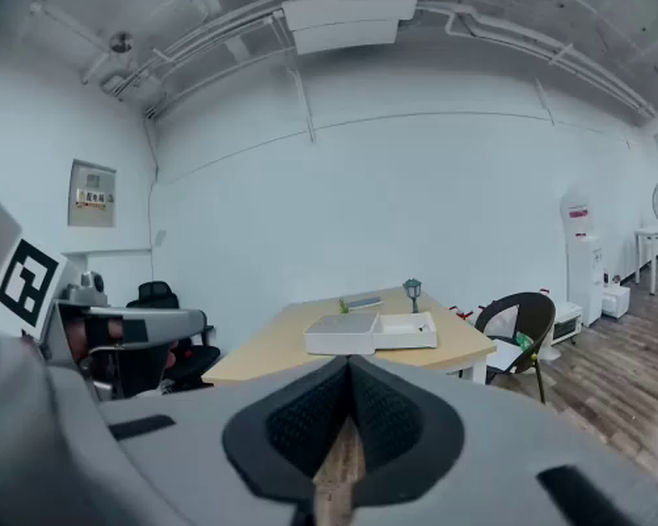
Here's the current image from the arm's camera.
### How far away from the viewer does pixel (x=215, y=273) sit?
1.70 m

### Looking at this photo, what's the depth of pixel (x=302, y=226)?
1.54 m

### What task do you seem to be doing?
Probably handling small items on the table

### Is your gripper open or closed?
Partly open, tips together or nearly so

### Depth of the box near (x=366, y=332) from the viewer?
0.62 m

### Compare the depth of pixel (x=451, y=293) and pixel (x=210, y=307). Which is farther?
pixel (x=210, y=307)

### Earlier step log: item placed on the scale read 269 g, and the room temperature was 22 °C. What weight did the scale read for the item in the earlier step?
269 g

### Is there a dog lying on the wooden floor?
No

